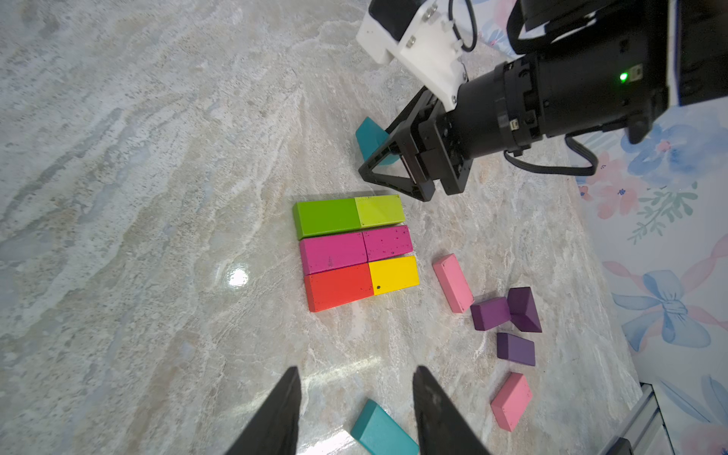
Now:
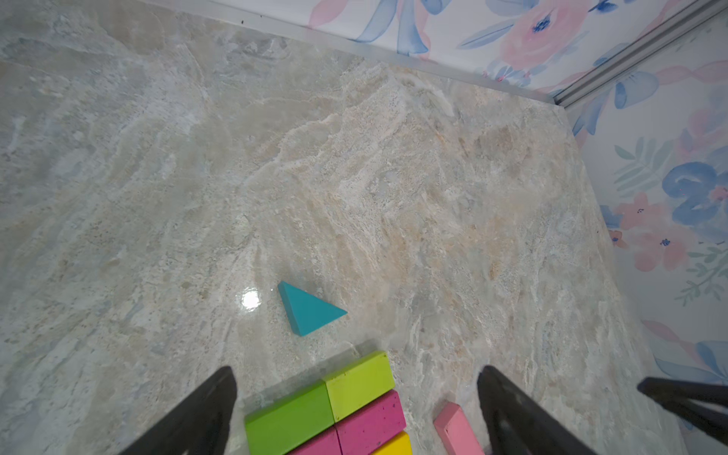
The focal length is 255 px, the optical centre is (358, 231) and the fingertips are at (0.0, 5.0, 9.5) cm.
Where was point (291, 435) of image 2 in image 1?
[330, 222]
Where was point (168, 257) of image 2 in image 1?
[237, 79]
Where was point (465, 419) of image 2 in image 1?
[458, 266]
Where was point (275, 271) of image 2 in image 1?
[315, 116]
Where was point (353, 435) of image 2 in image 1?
[374, 240]
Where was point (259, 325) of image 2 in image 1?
[303, 150]
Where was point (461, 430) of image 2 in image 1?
[454, 269]
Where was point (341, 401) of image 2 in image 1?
[366, 215]
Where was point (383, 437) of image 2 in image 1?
[396, 251]
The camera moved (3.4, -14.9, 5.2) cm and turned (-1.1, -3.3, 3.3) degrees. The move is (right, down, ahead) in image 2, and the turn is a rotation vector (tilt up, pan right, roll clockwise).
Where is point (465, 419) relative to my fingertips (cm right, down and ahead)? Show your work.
Match in image 1: (458, 266)
Lens distortion: small
Without the rotation = (458, 266) rotated by (1.1, 3.3, -3.3) degrees = (477, 255)
Parallax in y = 255 - 419 = -164 px
Pixels from centre = 255 - 231 = 24 px
Depth = (focal length * move down - pixels from centre * move ahead) / parallax = (255 * (-14.9) - 24 * 5.2) / (-164) = (-3799.5 - 124.8) / (-164) = -3924.3 / (-164) = 23.9 cm
Right of the camera ≈ 10.1 cm
Down from the camera ≈ 16.5 cm
From the fingertips = (right, down, depth) - fingertips = (10.1, 16.5, 23.9) - (0.0, 5.0, 9.5) = (10.1, 11.5, 14.4) cm
If I closed now, would that point be between the fingertips? no
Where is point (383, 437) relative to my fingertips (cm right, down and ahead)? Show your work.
Match in image 1: (396, 251)
Lens distortion: small
Without the rotation = (396, 251) rotated by (1.1, 3.3, -3.3) degrees = (412, 244)
Parallax in y = 244 - 437 = -193 px
Pixels from centre = 244 - 231 = 13 px
Depth = (focal length * move down - pixels from centre * move ahead) / parallax = (255 * (-14.9) - 13 * 5.2) / (-193) = (-3799.5 - 67.6) / (-193) = -3867.1 / (-193) = 20.0 cm
Right of the camera ≈ 2.0 cm
Down from the camera ≈ 15.1 cm
From the fingertips = (right, down, depth) - fingertips = (2.0, 15.1, 20.0) - (0.0, 5.0, 9.5) = (2.0, 10.1, 10.5) cm
If I closed now, would that point be between the fingertips? no
